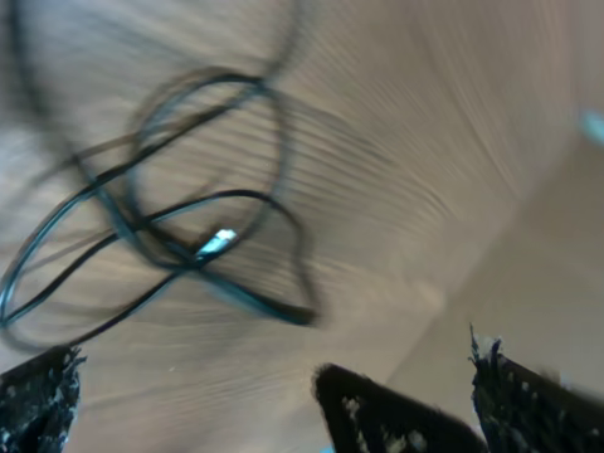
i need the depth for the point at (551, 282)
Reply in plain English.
The camera is 30 in from the point at (551, 282).
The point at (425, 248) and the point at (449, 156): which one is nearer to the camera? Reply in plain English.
The point at (449, 156), I think.
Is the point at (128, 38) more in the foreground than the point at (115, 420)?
yes
